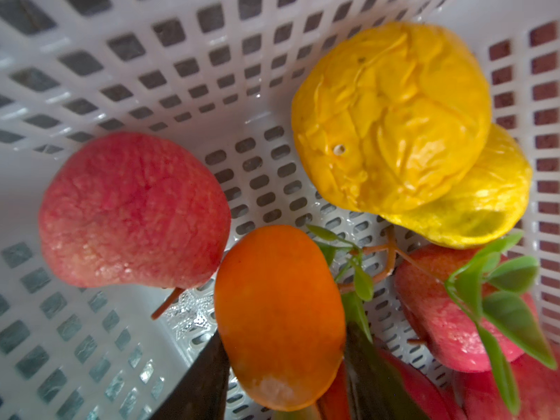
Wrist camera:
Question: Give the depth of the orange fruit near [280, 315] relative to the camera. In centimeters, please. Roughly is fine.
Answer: Estimated at 8 cm.

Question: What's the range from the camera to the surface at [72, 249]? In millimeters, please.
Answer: Around 65 mm.

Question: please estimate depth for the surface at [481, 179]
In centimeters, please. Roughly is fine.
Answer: It's 9 cm away.

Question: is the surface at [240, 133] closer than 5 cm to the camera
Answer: No

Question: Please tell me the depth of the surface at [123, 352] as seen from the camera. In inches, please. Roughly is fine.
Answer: The surface at [123, 352] sits about 4 in away.

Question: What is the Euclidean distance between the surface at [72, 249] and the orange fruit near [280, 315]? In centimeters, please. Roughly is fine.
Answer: That's roughly 6 cm.

